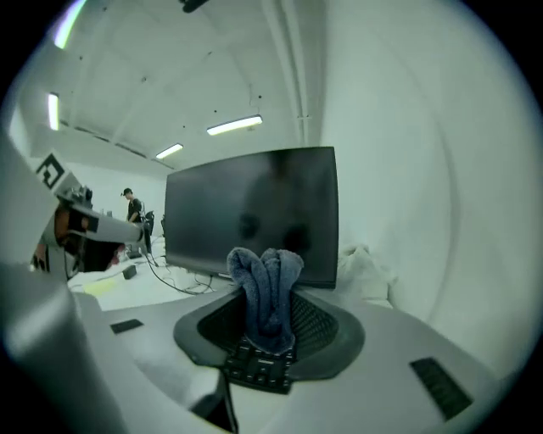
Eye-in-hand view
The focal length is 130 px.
point (175, 273) distance to camera ... 1.8 feet
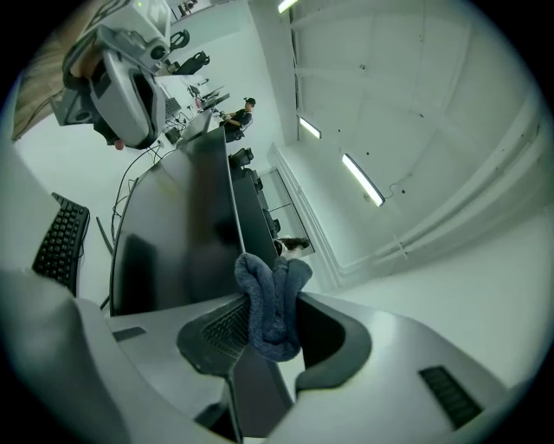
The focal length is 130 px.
point (395, 202) distance to camera ... 6.4 feet
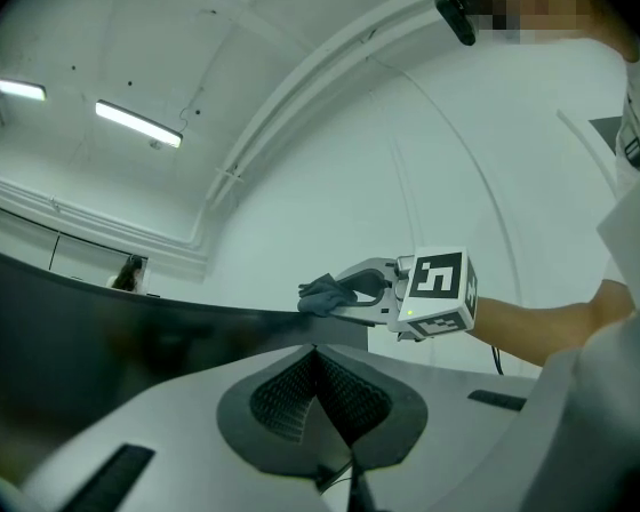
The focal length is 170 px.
point (234, 128) distance to camera ... 6.2 feet
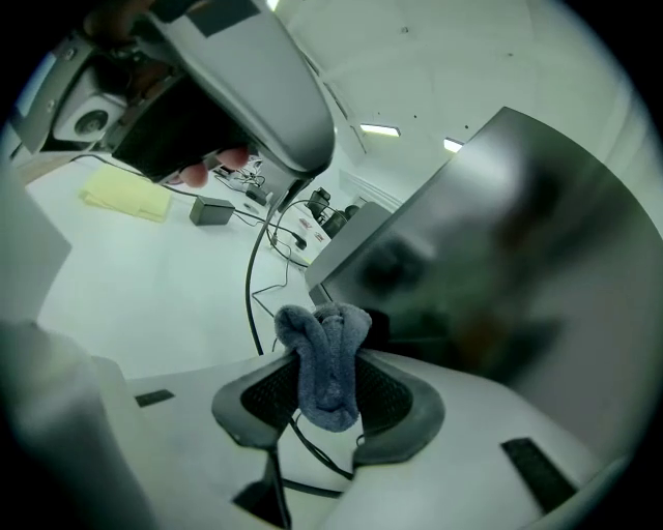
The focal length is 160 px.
point (286, 200) distance to camera ... 2.1 feet
